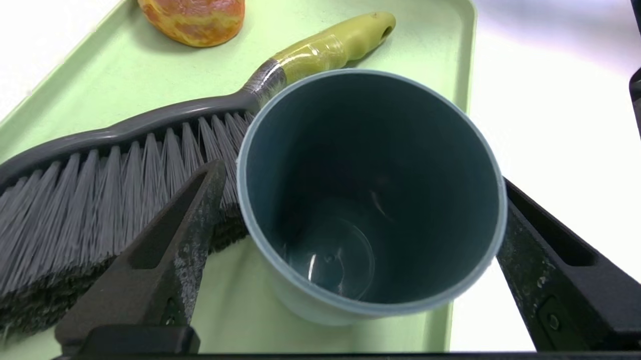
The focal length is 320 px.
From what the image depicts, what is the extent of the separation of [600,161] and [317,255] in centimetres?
22.4

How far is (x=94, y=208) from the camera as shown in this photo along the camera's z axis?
0.435 feet

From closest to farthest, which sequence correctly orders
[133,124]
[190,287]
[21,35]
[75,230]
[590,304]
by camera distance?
1. [590,304]
2. [190,287]
3. [75,230]
4. [133,124]
5. [21,35]

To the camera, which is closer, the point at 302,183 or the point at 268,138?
the point at 268,138

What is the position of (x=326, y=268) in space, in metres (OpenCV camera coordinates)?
(0.003, 0.041, 0.153)

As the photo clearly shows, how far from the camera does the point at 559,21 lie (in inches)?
12.01

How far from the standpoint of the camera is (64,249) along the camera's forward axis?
0.391 feet

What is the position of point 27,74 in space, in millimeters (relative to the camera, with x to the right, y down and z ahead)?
(-198, -73, 216)

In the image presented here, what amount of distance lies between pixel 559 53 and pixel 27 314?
1.321ft

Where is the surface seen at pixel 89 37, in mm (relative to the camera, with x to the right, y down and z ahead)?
(-160, -101, 222)

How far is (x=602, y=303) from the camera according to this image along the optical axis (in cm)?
6.5

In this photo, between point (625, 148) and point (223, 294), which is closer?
point (223, 294)

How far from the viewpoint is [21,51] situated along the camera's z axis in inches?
8.85

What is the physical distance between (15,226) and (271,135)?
0.376 ft

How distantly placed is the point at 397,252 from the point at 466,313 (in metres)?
0.071

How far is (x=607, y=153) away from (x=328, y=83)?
0.834ft

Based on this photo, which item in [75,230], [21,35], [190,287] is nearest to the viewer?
[190,287]

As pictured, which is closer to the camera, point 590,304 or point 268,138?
point 590,304

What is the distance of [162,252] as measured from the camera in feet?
0.260

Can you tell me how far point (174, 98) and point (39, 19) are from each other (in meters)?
0.133

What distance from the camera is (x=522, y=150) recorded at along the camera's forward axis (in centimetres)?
22.9

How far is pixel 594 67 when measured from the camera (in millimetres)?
280

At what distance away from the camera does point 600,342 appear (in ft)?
0.207
